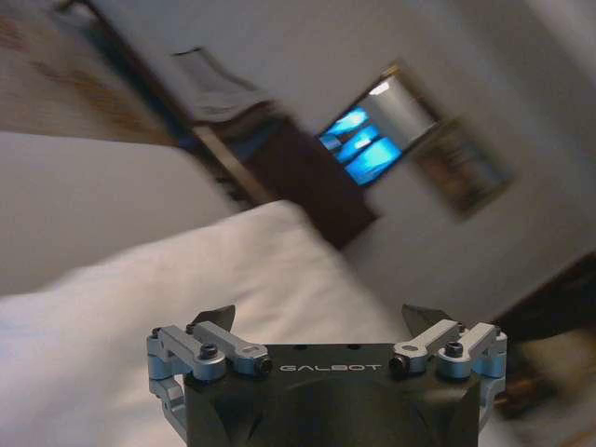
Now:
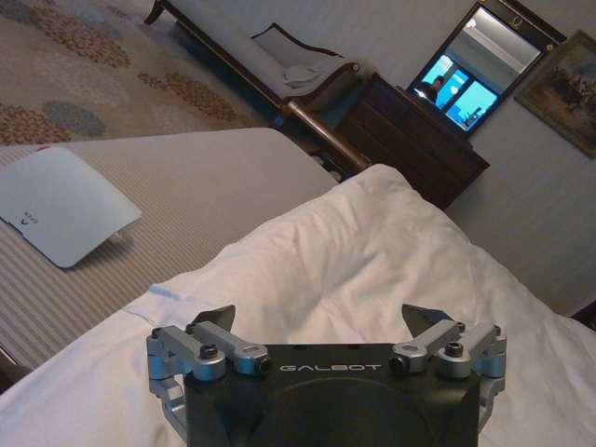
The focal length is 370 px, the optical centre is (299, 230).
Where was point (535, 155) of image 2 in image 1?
[418, 214]
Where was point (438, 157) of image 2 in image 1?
[336, 203]
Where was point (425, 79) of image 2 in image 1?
[333, 130]
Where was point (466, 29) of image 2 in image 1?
[369, 96]
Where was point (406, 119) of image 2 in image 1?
[312, 163]
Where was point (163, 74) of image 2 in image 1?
[67, 69]
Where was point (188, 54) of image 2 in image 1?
[101, 55]
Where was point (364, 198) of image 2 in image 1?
[252, 234]
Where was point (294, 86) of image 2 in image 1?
[210, 111]
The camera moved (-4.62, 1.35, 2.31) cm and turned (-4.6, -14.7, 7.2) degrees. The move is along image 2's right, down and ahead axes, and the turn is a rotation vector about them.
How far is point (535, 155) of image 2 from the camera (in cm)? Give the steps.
Match in image 1: (418, 214)
Lens distortion: small
Corrected for the turn = (418, 214) rotated by (4.6, 14.7, -7.2) degrees = (531, 157)
Disparity in x = 531 - 535 = -4 px, too small to triangulate
Depth ≈ 303.3 cm
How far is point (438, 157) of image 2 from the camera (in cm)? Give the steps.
Match in image 1: (336, 203)
Lens distortion: small
Corrected for the turn = (336, 203) rotated by (4.6, 14.7, -7.2) degrees = (431, 159)
Disparity in x = 431 - 438 = -7 px, too small to triangulate
Depth ≈ 285.0 cm
